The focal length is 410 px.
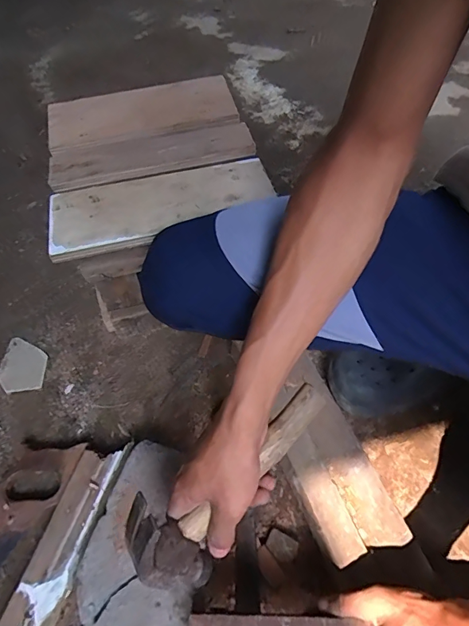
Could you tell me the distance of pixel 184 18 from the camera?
1.367 meters

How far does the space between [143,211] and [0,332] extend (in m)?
0.374

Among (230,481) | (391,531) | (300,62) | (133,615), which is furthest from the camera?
(300,62)

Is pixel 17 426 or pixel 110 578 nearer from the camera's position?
pixel 110 578

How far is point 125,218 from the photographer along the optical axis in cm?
48.3

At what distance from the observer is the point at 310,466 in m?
0.527

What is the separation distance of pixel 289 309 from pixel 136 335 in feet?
1.304

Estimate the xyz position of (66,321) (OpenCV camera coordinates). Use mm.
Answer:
(-291, 14, 706)

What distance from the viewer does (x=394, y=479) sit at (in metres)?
0.580

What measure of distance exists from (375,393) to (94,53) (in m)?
1.236

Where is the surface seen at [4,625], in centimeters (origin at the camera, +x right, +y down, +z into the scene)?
(-24.4, 32.9, 46.2)

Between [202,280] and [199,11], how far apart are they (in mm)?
1497

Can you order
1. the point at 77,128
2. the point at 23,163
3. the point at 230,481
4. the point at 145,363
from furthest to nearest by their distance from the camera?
the point at 23,163 → the point at 145,363 → the point at 77,128 → the point at 230,481

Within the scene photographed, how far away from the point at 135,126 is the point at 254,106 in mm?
577

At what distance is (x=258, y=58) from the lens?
47.34 inches

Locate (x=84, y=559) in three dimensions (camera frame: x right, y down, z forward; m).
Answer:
(-0.163, 0.265, 0.469)

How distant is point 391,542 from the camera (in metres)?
0.504

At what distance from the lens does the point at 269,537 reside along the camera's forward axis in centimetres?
53.5

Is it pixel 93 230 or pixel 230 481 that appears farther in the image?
pixel 93 230

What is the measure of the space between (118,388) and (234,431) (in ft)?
1.157

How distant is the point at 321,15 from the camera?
1.318 metres

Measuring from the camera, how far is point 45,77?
1.078 meters

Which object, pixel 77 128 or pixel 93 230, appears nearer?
pixel 93 230
